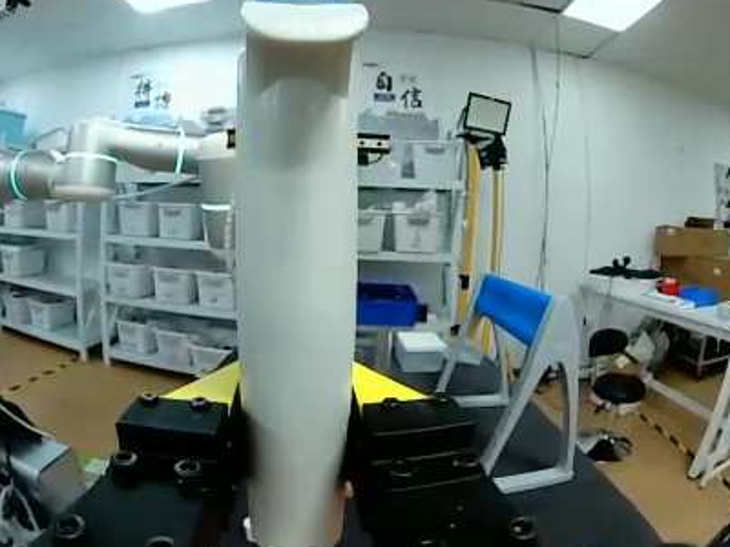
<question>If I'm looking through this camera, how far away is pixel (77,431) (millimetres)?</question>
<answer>1429 mm.</answer>
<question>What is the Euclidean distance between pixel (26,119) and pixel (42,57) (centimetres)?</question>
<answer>64 cm.</answer>
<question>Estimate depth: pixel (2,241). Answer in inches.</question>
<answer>95 in.</answer>
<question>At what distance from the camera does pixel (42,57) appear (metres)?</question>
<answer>2.23 m.</answer>
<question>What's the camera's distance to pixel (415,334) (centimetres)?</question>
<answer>101 cm.</answer>
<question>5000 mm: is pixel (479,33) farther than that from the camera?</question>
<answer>Nope.</answer>
